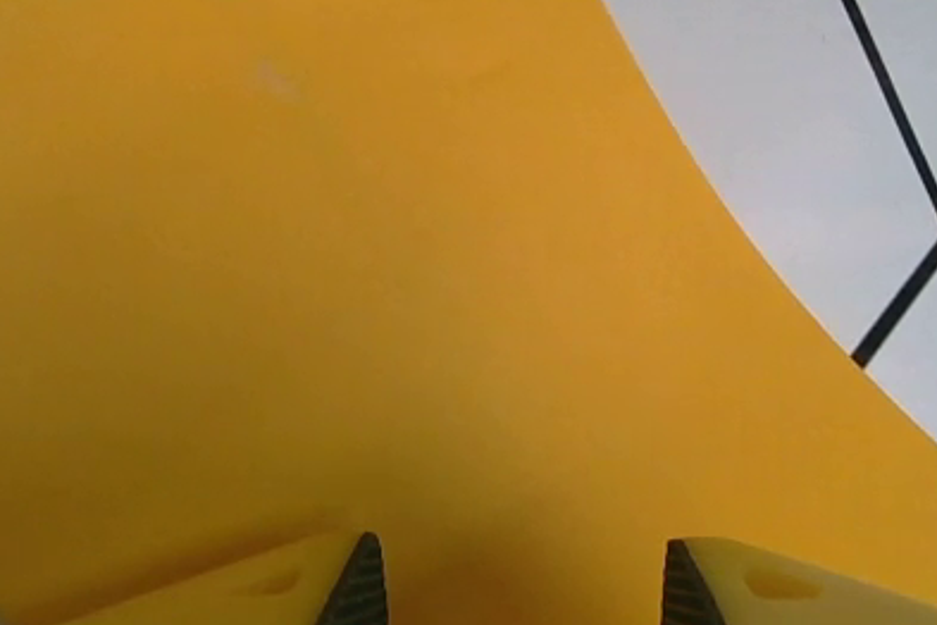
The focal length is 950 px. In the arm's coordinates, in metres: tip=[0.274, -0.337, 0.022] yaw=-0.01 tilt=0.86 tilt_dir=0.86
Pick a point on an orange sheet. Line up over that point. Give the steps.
Orange sheet: pixel (230, 137)
Going straight down, the gripper lands at: (455, 561)
Offset right in the picture ≈ -0.026 m
Offset up in the picture ≈ 0.045 m
Picture right, in the arm's axes = (cos(yaw), sin(yaw)) = (cos(-0.01), sin(-0.01)) = (1.000, -0.010)
Picture up, in the arm's axes = (-sin(yaw), cos(yaw)) = (0.010, 1.000)
Move = offset right × picture right + offset up × picture up = -0.026 × (1.000, -0.010) + 0.045 × (0.010, 1.000) = (-0.026, 0.045) m
Target = tip + move = (0.274, -0.337) + (-0.026, 0.045) = (0.248, -0.292) m
Length of the move = √((-0.026)² + 0.045²) = 0.052 m
Lined up before the move (within 0.02 m)? 0.052 ≥ 0.02, so no
